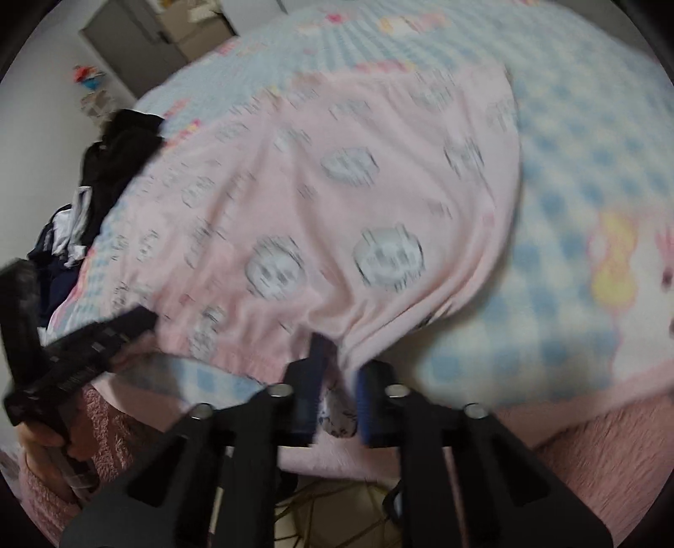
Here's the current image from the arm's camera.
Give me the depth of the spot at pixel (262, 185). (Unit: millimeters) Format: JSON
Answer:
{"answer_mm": 213}
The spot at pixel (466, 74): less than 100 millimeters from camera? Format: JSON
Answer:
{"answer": false}
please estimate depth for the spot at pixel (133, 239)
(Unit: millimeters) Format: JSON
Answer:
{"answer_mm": 275}
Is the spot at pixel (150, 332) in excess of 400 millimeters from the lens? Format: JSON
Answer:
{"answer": false}
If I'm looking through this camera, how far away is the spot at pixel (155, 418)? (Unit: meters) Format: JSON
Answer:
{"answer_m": 0.160}
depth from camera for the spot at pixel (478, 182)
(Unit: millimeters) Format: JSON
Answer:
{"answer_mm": 144}
